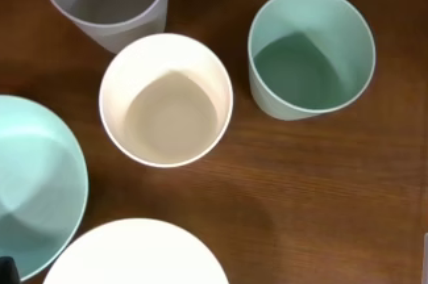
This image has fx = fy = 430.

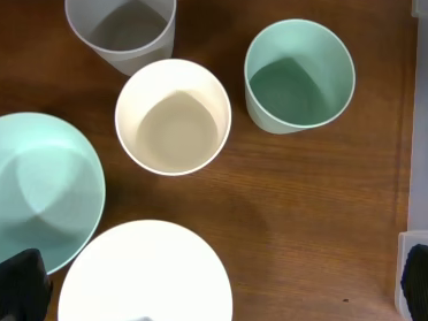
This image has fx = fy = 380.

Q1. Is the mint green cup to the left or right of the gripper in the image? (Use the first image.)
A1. right

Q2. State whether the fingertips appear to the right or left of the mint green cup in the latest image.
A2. left

